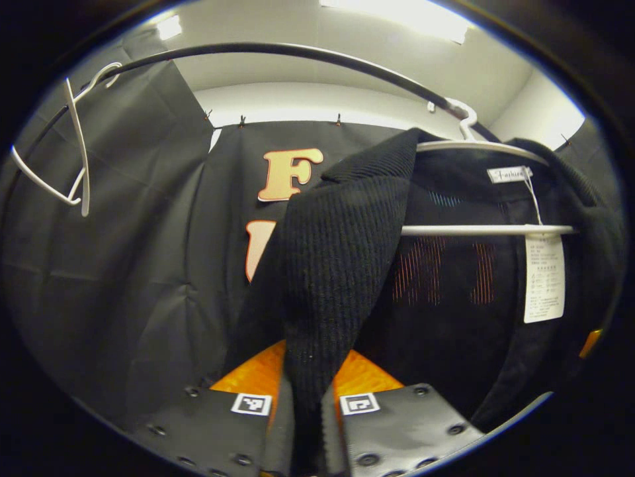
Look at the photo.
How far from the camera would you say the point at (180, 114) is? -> 63.3 centimetres
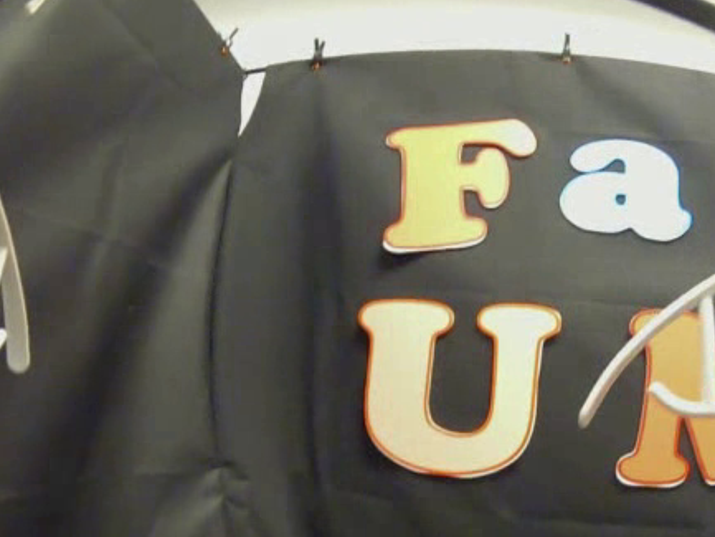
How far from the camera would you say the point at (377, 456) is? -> 77.4 centimetres
